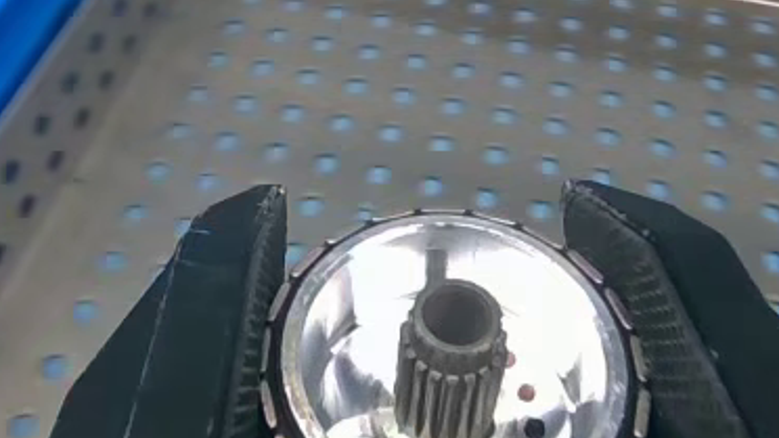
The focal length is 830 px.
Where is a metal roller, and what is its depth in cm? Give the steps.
Pixel: (453, 399)
Opposite edges: (264, 415), (646, 415)
Size in pixels = 646 - 264 = 382 px
Physical size ≈ 3.4 cm
Distance from the camera = focal length · physical size / size in pixels = 830 · 3.4 / 382 = 7.4 cm
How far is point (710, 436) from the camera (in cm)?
6.4
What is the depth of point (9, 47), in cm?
22.0
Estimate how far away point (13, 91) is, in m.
0.223
